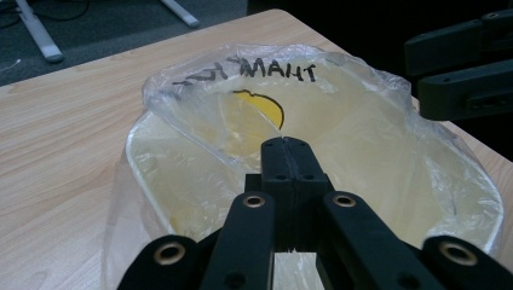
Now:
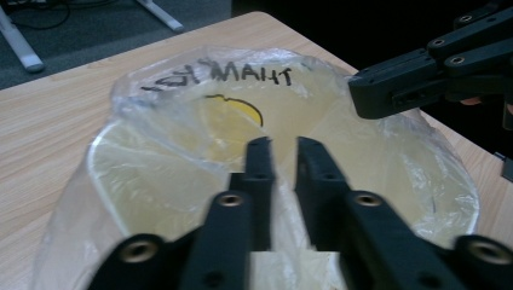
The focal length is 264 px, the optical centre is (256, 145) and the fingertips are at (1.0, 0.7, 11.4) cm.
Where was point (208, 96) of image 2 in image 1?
[235, 91]
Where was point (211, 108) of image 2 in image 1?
[228, 102]
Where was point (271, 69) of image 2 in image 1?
[297, 65]
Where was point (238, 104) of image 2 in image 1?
[263, 100]
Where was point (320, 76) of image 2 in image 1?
[347, 72]
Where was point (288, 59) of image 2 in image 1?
[313, 56]
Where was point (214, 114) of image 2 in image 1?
[232, 108]
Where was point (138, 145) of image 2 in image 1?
[166, 136]
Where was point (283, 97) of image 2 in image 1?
[307, 93]
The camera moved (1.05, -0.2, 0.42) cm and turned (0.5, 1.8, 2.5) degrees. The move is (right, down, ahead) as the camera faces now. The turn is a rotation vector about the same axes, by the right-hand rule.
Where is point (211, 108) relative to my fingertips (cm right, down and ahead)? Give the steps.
In image 1: (228, 102)
Lens distortion: small
With the camera's turn undone = (228, 102) rotated by (-0.5, -1.8, -2.5) degrees = (218, 106)
Parallax in x = 218 - 211 = 7 px, too small to triangulate
Depth ≈ 16.5 cm
Right of the camera = (x - centre x) · depth / focal length = (211 - 256) · 16.5 / 264 = -2.8 cm
Down from the camera = (y - centre y) · depth / focal length = (108 - 145) · 16.5 / 264 = -2.3 cm
Offset = (right, down, depth) - fingertips = (-2.8, -2.3, 16.5) - (1.0, 0.7, 11.4) = (-3.8, -3.0, 5.1) cm
Would the fingertips close on that exact spot? no
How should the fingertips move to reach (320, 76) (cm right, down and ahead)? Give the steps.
In image 1: (347, 72)
Lens distortion: small
With the camera's turn undone = (347, 72) rotated by (-0.5, -1.8, -2.5) degrees = (334, 72)
Parallax in x = 334 - 320 = 14 px
Pixels from centre = 334 - 256 = 78 px
Depth = (focal length · move right - pixels from centre · move ahead) / parallax = (264 · 1.05 - 78 · 0.42) / 14 = (277.2 - 32.76) / 14 = 244.44 / 14 = 17.5 cm
Right of the camera = (x - centre x) · depth / focal length = (320 - 256) · 17.5 / 264 = 4.2 cm
Down from the camera = (y - centre y) · depth / focal length = (76 - 145) · 17.5 / 264 = -4.6 cm
Offset = (right, down, depth) - fingertips = (4.2, -4.6, 17.5) - (1.0, 0.7, 11.4) = (3.2, -5.3, 6.1) cm
Would the fingertips close on that exact spot? no
